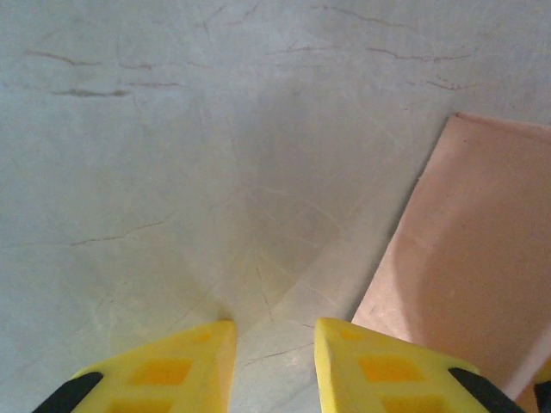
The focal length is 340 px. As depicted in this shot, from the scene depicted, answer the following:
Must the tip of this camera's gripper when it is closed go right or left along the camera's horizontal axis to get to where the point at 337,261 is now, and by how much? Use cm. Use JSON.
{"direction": "right", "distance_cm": 1.8}

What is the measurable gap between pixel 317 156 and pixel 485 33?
0.153 feet

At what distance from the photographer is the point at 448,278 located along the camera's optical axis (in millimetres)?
78

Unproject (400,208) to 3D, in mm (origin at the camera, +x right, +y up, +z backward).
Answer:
(36, 0, -94)

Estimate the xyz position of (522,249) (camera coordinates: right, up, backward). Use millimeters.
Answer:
(48, -8, -64)

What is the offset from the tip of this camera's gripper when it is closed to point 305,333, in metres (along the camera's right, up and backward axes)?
(0.010, -0.005, -0.014)

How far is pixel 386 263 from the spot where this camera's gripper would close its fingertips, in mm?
38

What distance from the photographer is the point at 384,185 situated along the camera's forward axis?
86 millimetres

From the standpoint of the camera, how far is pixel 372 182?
8.4cm

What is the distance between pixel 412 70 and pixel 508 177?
0.029 meters

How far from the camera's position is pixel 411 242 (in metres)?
0.089

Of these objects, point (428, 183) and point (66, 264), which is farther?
point (428, 183)

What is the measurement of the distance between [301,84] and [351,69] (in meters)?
0.011

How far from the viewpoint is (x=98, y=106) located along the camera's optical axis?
0.171ft

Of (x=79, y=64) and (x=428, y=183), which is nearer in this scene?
(x=79, y=64)

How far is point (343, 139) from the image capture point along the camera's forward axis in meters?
0.074

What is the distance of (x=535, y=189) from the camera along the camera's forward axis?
0.062 meters

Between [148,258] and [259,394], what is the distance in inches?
2.86

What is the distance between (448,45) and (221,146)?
54mm

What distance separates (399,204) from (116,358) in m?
0.077

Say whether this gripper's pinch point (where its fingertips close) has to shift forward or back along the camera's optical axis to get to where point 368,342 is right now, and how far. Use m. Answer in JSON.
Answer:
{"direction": "back", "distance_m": 0.019}

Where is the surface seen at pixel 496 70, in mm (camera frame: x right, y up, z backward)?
(55, 33, -82)

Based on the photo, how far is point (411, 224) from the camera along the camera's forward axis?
0.294 ft

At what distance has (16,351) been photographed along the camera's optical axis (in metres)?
0.069

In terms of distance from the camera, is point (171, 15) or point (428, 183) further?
point (428, 183)
